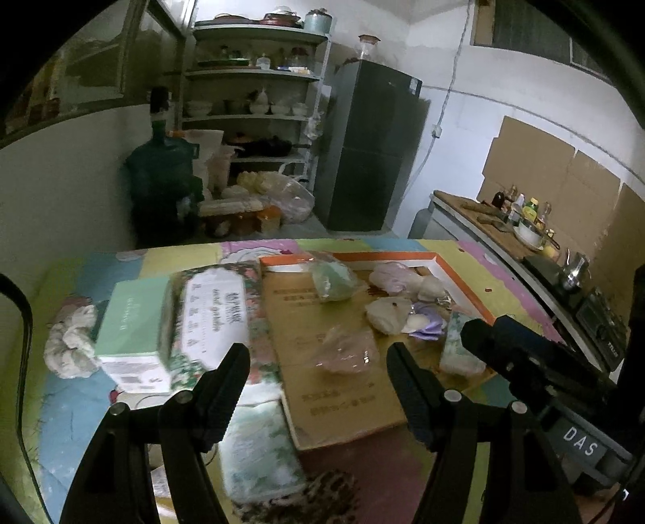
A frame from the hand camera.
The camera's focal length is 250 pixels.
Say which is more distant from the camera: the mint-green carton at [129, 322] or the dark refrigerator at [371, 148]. dark refrigerator
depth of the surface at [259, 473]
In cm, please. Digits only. 11.8
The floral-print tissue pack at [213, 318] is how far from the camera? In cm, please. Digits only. 18.7
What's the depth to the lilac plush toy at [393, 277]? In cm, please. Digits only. 31.6
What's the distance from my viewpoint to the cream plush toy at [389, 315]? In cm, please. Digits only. 25.2
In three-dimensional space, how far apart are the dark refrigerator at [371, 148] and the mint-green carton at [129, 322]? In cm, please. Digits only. 194.9
